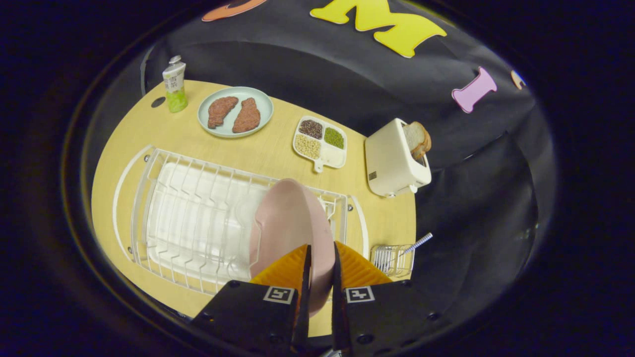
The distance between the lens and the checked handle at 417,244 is 30.5 cm.
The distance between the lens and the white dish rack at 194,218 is 23.1 cm.
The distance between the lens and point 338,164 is 43.9 cm.
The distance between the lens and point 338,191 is 42.2 cm.
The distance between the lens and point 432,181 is 83.3 cm.
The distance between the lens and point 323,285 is 8.6 cm.
